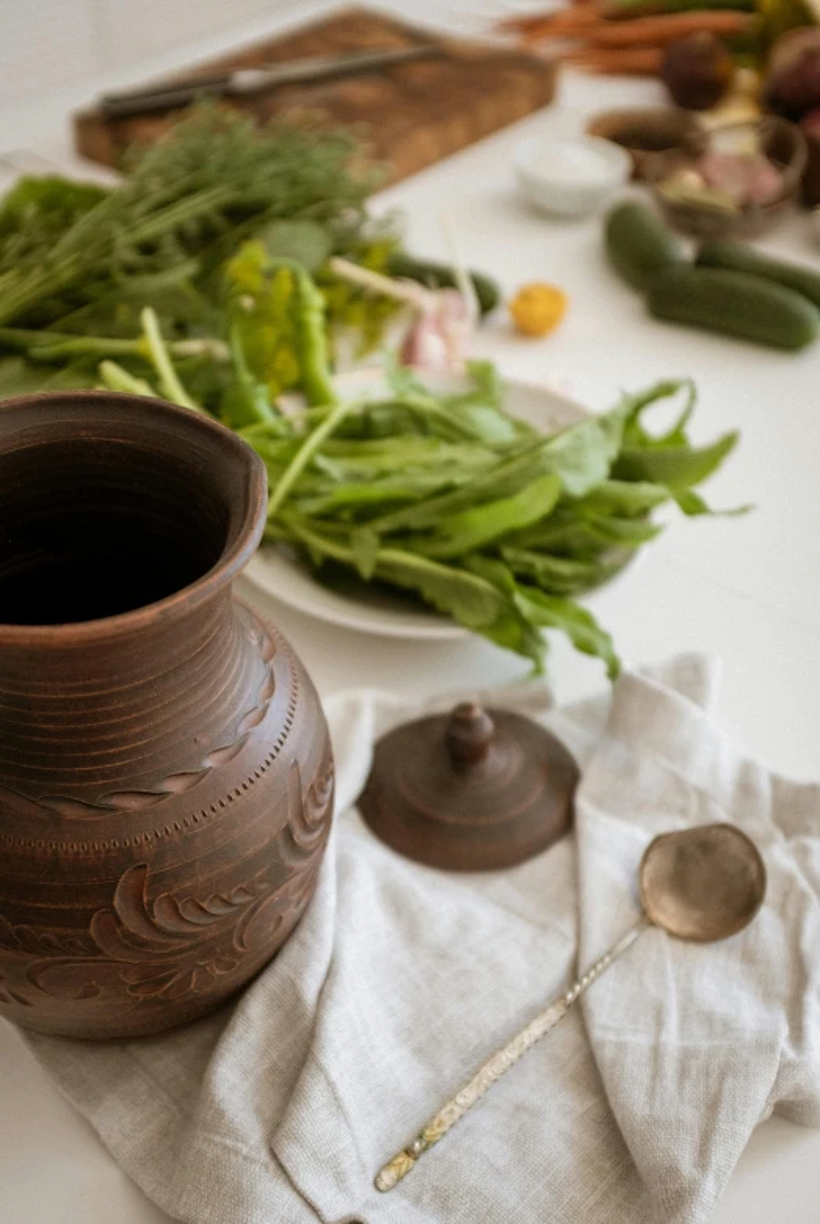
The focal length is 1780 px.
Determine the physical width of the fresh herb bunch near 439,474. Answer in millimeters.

about 124 mm

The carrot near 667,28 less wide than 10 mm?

nope

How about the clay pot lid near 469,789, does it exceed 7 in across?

nope

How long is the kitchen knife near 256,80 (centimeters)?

about 28.1 cm

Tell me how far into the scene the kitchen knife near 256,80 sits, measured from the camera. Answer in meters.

about 1.465 m

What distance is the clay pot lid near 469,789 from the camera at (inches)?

about 33.2 in

